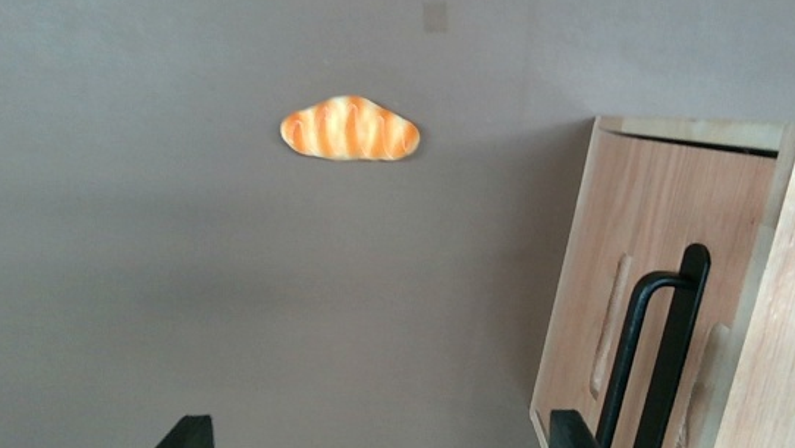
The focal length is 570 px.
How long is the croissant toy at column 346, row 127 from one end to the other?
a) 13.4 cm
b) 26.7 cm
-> a
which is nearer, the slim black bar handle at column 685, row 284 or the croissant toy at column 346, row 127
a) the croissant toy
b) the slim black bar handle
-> b
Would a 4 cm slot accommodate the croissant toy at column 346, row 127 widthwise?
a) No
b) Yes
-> a
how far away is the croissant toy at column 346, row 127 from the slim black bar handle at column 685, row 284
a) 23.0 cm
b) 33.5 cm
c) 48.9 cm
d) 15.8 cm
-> b
